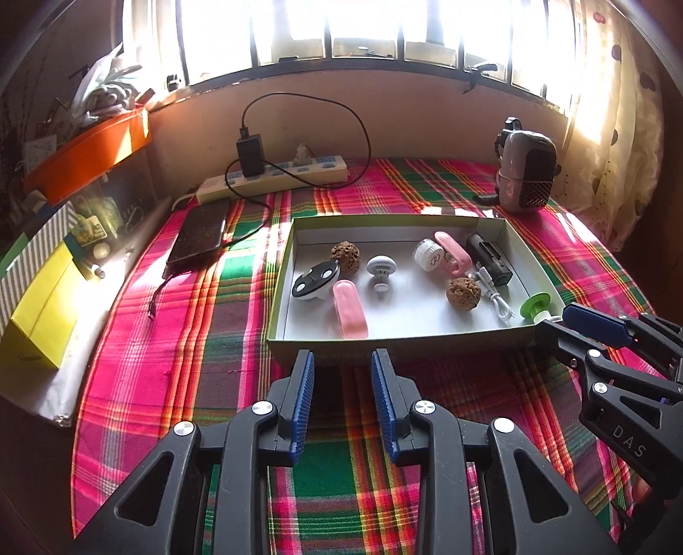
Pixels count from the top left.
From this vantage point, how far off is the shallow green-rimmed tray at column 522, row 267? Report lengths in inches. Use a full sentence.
From the lens, the shallow green-rimmed tray at column 522, row 267 is about 9.0 inches away.

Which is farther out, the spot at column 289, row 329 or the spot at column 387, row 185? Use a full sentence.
Between the spot at column 289, row 329 and the spot at column 387, row 185, the one lying at greater depth is the spot at column 387, row 185.

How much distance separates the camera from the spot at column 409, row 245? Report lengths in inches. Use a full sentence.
The spot at column 409, row 245 lies at roughly 10.8 inches from the camera.

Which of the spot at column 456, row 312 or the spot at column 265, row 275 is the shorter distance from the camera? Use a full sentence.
The spot at column 456, row 312 and the spot at column 265, row 275 differ in depth, and the closer of them is the spot at column 456, row 312.

